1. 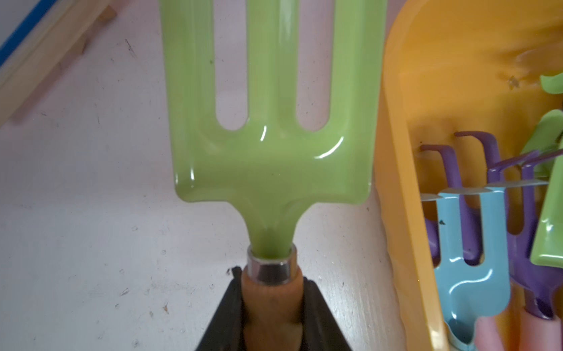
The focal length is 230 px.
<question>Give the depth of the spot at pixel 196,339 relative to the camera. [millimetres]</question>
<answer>177</answer>
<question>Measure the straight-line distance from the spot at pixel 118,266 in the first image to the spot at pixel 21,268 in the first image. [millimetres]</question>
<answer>78</answer>
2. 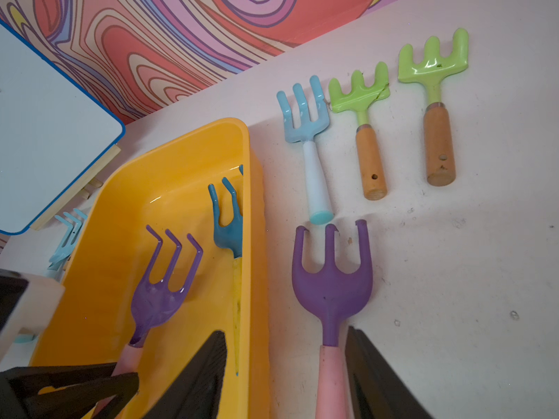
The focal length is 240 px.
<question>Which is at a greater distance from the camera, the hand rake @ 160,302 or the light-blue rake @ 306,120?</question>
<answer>light-blue rake</answer>
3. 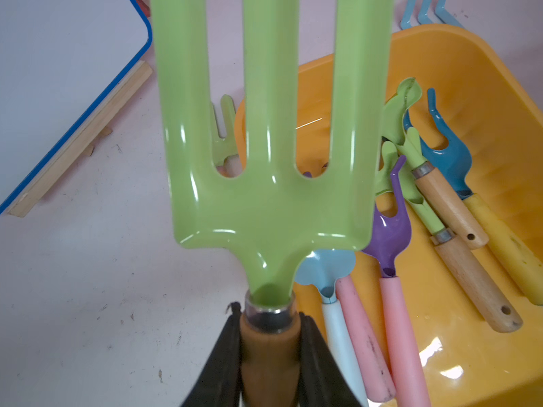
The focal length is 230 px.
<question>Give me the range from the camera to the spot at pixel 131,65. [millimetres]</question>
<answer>276</answer>
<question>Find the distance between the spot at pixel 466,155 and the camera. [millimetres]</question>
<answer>247</answer>
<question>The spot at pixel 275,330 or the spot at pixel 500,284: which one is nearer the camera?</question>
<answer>spot at pixel 275,330</answer>
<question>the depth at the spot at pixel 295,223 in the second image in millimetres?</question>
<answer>271</answer>
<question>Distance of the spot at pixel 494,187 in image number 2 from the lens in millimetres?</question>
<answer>205</answer>
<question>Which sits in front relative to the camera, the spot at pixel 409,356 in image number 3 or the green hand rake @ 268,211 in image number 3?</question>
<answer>green hand rake @ 268,211 in image number 3</answer>
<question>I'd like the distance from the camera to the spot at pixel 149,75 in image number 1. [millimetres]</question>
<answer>173</answer>
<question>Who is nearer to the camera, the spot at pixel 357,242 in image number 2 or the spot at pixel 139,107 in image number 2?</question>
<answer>spot at pixel 357,242 in image number 2</answer>
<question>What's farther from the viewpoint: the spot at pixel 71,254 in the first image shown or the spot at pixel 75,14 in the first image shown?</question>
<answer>spot at pixel 71,254 in the first image shown</answer>
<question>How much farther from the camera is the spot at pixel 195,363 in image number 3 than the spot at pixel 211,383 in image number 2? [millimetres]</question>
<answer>148</answer>
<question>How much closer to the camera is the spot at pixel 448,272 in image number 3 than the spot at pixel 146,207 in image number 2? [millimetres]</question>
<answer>155</answer>
